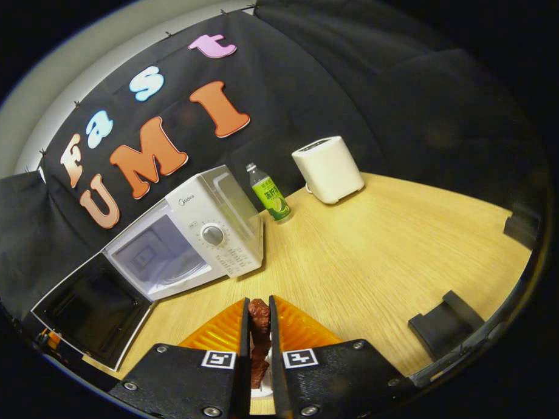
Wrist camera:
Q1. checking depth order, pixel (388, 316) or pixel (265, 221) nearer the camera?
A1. pixel (388, 316)

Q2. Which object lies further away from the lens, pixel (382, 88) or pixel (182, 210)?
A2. pixel (382, 88)

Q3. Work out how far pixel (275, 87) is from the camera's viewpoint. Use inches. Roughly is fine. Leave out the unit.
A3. 26

